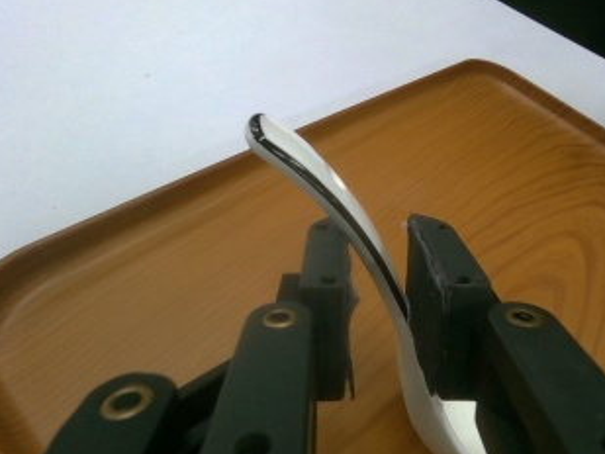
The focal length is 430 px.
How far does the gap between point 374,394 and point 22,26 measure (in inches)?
10.56

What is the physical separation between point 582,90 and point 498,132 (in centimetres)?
16.5

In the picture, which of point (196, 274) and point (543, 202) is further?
point (543, 202)

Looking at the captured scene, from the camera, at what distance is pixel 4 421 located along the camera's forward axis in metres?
0.122

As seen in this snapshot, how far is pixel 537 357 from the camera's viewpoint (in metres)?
0.058

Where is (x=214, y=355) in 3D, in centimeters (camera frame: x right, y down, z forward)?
(-3.0, 4.3, 14.7)

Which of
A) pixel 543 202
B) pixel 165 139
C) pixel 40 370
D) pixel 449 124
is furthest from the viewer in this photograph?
pixel 449 124

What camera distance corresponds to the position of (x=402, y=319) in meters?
0.097

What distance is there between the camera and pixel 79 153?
0.197 metres

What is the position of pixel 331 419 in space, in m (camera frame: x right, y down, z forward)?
(0.010, 0.064, 0.140)

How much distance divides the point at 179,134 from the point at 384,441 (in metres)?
0.168

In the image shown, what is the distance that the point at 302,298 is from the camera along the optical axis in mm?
76

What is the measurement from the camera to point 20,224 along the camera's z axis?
168mm

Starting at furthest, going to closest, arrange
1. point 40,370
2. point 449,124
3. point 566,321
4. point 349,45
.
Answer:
point 349,45
point 449,124
point 566,321
point 40,370

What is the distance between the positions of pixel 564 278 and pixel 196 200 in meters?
0.182

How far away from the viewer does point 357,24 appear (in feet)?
1.154

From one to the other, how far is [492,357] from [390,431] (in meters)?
0.089

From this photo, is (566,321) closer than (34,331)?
No

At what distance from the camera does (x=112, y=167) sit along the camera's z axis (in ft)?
0.643

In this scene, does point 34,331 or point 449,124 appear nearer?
point 34,331

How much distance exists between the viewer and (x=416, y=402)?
0.378 ft

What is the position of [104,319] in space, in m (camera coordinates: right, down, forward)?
(-0.066, 0.031, 0.148)

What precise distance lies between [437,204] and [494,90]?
0.160m
